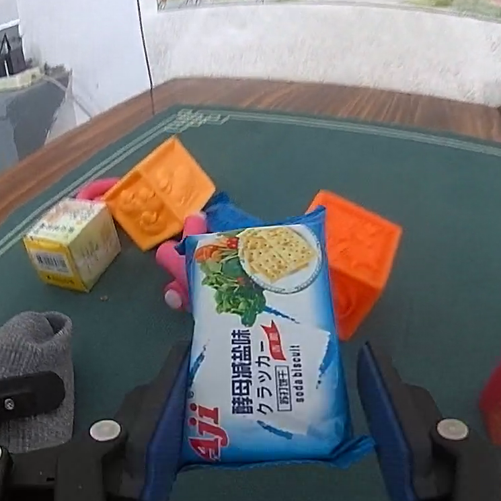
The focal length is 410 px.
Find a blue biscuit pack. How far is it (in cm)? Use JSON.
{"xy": [265, 344], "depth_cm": 10.3}
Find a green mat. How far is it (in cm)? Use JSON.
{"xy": [487, 216], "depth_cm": 32.7}
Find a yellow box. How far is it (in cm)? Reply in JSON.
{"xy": [74, 250], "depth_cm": 25.0}
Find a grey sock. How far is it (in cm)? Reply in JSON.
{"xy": [30, 344], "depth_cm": 17.5}
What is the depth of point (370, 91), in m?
0.636
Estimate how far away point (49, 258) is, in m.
0.254
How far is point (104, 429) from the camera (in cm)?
7.3
